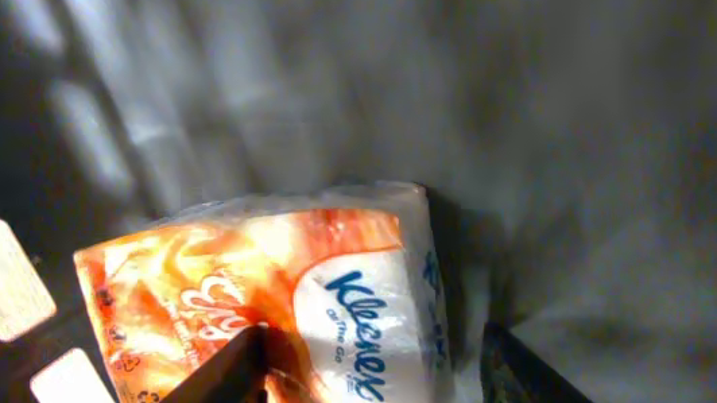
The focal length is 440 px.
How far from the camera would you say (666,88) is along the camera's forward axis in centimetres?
7.4

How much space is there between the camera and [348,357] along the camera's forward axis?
0.270 feet

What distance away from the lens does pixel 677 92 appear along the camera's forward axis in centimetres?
7.4

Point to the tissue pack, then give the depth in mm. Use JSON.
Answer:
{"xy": [281, 286], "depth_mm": 83}

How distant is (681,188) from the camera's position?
79 mm

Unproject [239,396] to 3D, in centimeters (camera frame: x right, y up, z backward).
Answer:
(-2.2, -3.6, -8.1)

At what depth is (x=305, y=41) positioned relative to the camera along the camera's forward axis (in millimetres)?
89

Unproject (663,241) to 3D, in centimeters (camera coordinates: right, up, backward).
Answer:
(6.0, -0.8, -8.3)

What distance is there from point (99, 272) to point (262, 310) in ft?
0.13

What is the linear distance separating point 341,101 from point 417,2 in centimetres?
2.4

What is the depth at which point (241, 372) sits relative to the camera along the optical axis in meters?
0.08

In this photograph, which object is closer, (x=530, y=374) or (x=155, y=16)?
(x=530, y=374)

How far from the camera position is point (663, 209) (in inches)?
3.20

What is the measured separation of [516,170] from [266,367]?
0.212 feet

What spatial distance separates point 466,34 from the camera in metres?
0.08

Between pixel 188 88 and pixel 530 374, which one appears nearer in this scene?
pixel 530 374
